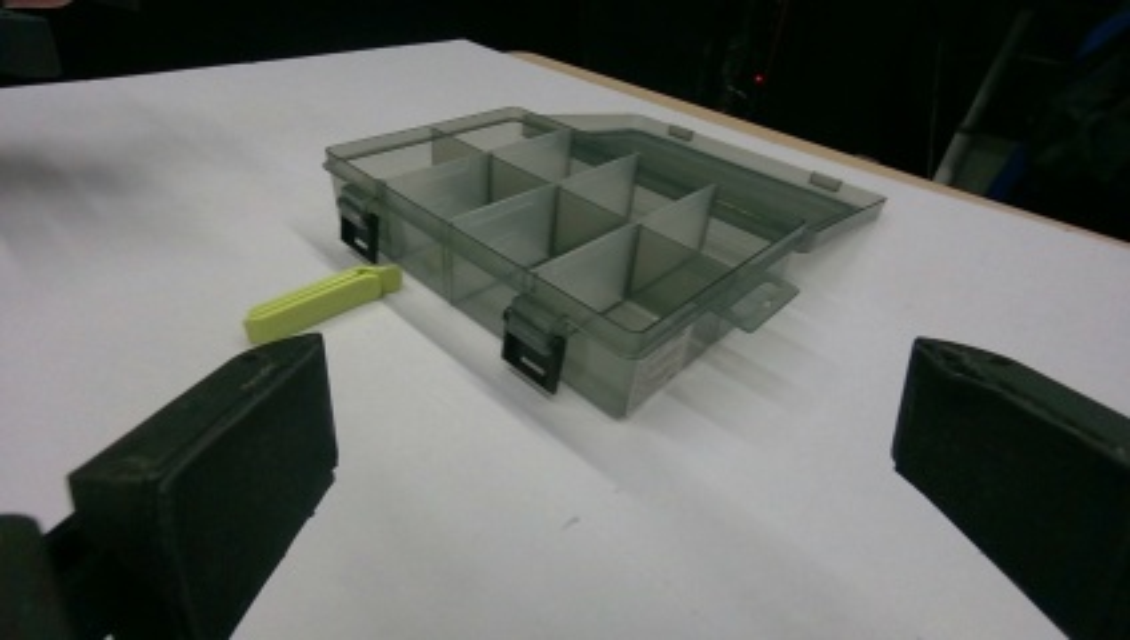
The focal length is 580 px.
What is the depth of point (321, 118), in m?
0.432
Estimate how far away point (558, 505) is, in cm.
17.8
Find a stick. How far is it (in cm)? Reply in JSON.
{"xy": [321, 302], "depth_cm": 23.6}
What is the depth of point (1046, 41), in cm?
126.0
